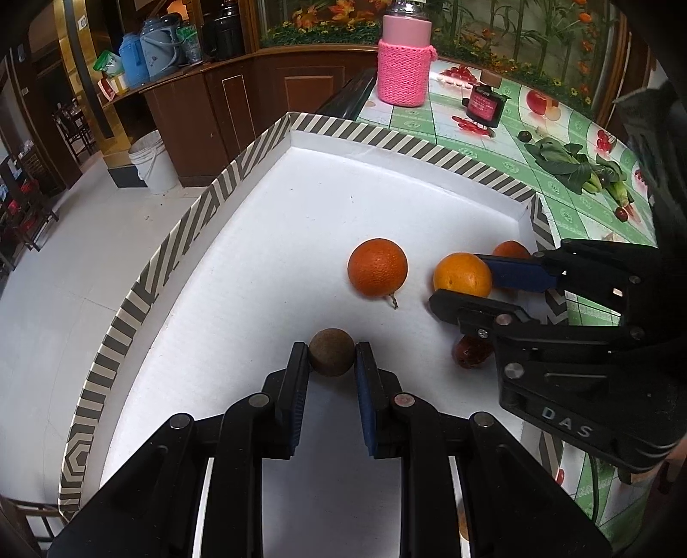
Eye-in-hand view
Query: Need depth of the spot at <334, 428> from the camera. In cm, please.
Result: Close to 11.1 centimetres.
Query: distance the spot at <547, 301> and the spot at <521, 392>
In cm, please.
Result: It's about 10.5 centimetres.
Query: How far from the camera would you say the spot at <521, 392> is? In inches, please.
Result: Estimated at 2.4 inches.
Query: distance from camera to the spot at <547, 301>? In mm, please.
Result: Approximately 127 millimetres.
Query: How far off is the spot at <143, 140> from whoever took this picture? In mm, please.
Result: Depth: 1219 millimetres.
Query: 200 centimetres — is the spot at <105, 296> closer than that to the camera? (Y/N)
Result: Y
